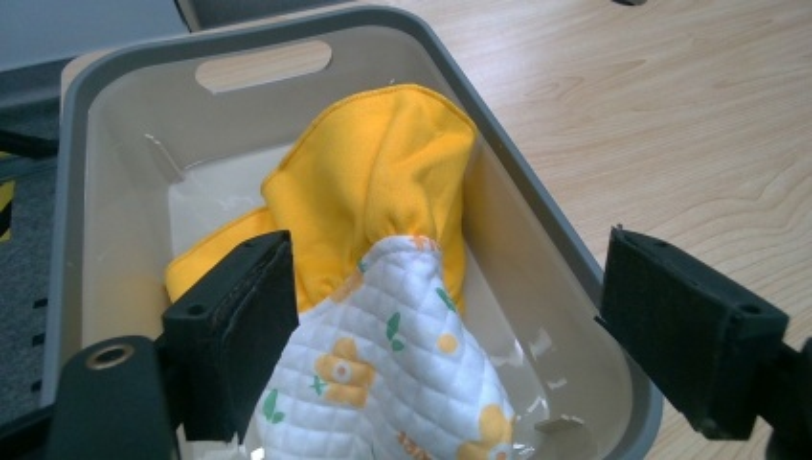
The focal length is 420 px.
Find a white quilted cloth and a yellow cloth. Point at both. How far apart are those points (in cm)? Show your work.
White quilted cloth: at (383, 390), depth ≈ 16.4 cm
Yellow cloth: at (364, 183), depth ≈ 17.3 cm
Offset in the image plane ≈ 8.3 cm
Depth offset = 17.3 − 16.4 = 0.9 cm
Total distance = √(offset in the image plane² + depth offset²) = √(8.3² + 0.9²) = 8.3 cm
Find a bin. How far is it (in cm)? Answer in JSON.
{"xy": [177, 140], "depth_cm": 26.9}
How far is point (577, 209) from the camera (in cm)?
28.8
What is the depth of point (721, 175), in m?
0.311
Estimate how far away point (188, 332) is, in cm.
6.3
